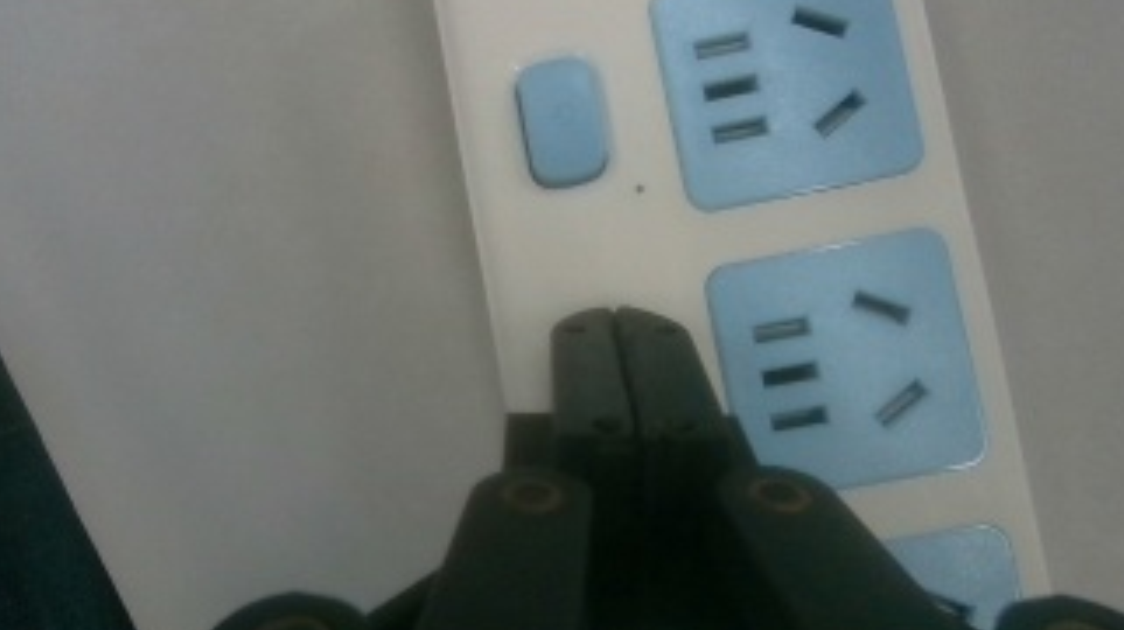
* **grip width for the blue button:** 1.2 centimeters
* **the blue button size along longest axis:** 1.8 centimeters
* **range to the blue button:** 10.9 centimeters
